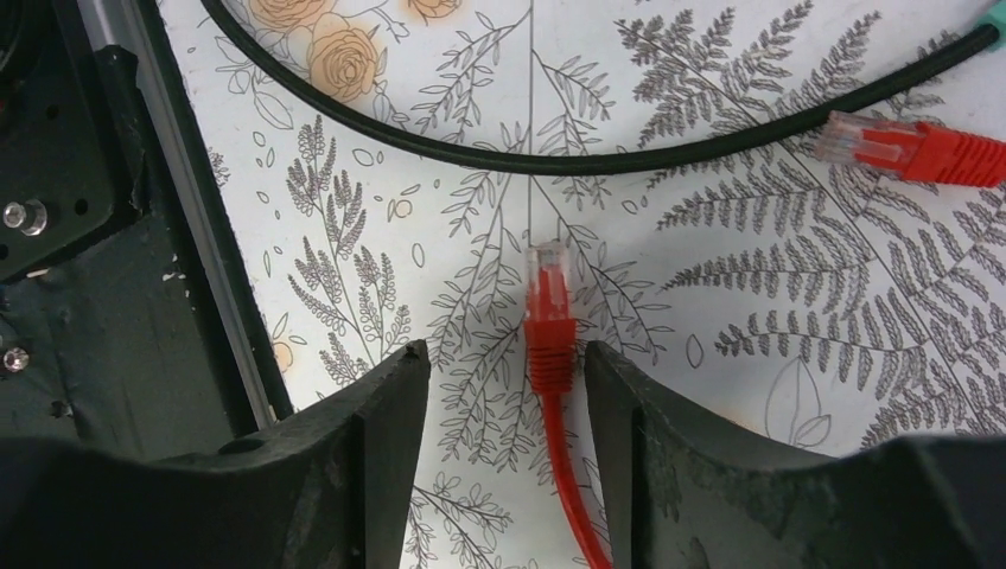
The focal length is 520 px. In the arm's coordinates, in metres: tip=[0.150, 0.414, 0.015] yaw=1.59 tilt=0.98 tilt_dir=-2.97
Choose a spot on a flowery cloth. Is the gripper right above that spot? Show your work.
Flowery cloth: pixel (790, 279)
Going straight down, the gripper lands at: (512, 352)
Offset right in the image ~ 0.079 m
Offset up in the image ~ 0.020 m
Image right, in the arm's axes = (cos(yaw), sin(yaw)) = (cos(1.59), sin(1.59)) = (-0.019, 1.000)
Image up, in the arm's axes = (-sin(yaw), cos(yaw)) = (-1.000, -0.019)
Move = offset right * image right + offset up * image up = 0.079 * (-0.019, 1.000) + 0.020 * (-1.000, -0.019) = (-0.022, 0.079) m
Target = tip + move = (0.150, 0.414) + (-0.022, 0.079) = (0.128, 0.493) m
Length of the move = sqrt((-0.022)**2 + 0.079**2) = 0.082 m
Lined up (within 0.02 m)? 0.082 >= 0.02, so no
